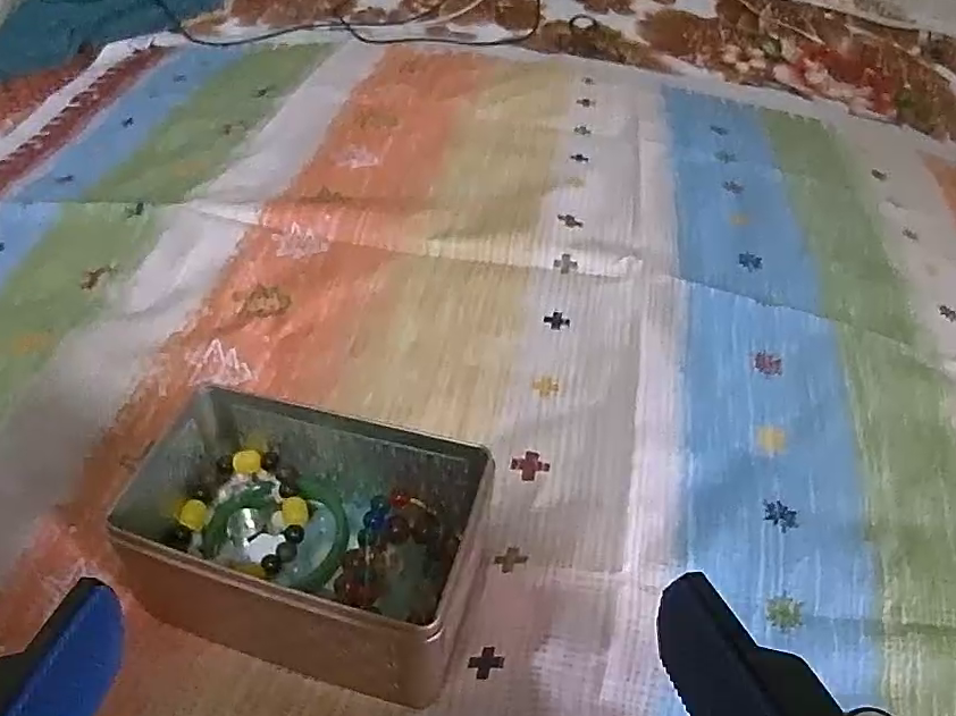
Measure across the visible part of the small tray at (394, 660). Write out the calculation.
Real size ≈ 11.2 cm
Opposite edges: (259, 657), (334, 414)
Size in pixels = √((334 - 259)² + (657 - 414)²) = 254 px
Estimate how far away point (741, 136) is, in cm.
62.2
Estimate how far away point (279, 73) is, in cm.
72.1
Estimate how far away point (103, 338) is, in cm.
43.1
